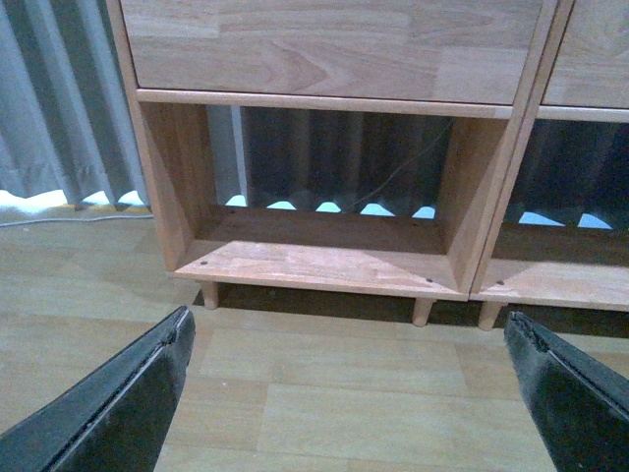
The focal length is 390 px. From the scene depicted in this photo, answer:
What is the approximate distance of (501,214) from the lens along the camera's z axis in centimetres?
66.3

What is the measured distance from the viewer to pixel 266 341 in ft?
2.589

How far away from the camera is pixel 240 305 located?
2.853 ft

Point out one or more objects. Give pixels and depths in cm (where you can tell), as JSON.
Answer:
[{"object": "thin cable", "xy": [393, 175]}, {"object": "pale wooden plank floor", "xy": [324, 393], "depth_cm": 69.6}]

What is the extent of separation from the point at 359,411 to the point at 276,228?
0.431 m

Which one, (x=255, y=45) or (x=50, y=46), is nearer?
(x=255, y=45)

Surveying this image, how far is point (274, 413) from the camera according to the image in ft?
2.177

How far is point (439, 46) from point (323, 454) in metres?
0.615

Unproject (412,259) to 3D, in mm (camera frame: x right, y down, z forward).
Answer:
(208, 37, 832)

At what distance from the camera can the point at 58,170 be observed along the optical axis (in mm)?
1045

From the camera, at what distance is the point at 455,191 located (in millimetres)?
805

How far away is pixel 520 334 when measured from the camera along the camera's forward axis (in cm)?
9.6

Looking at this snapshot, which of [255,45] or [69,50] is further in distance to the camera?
[69,50]

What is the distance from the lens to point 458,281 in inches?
30.25

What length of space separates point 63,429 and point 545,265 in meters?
0.905

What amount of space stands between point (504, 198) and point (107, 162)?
0.962 metres

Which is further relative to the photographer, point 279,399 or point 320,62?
point 279,399

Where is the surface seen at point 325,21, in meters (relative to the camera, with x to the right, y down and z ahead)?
(0.015, -0.287, 0.508)
